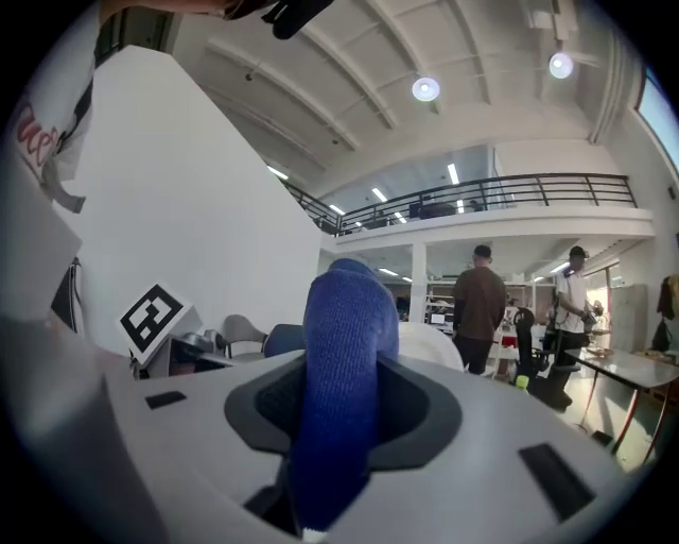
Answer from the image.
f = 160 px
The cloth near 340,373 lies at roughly 8 centimeters from the camera.
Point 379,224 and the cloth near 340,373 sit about 446 centimeters from each other.
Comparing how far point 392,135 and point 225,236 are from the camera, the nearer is point 225,236.
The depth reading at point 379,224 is 422 centimeters.
